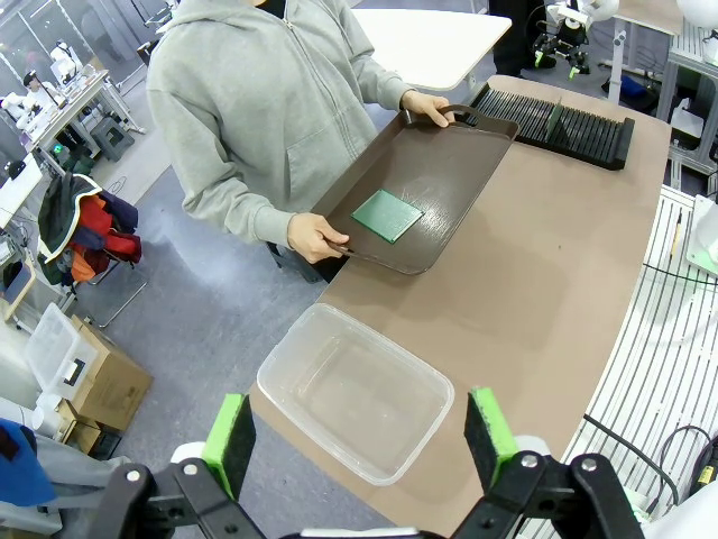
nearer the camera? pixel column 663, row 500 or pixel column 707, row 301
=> pixel column 663, row 500
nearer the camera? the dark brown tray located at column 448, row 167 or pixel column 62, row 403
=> the dark brown tray located at column 448, row 167
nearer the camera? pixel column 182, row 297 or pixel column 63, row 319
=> pixel column 63, row 319
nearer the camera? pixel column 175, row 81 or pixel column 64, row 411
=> pixel column 175, row 81
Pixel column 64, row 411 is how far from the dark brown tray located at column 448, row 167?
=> 2106 mm
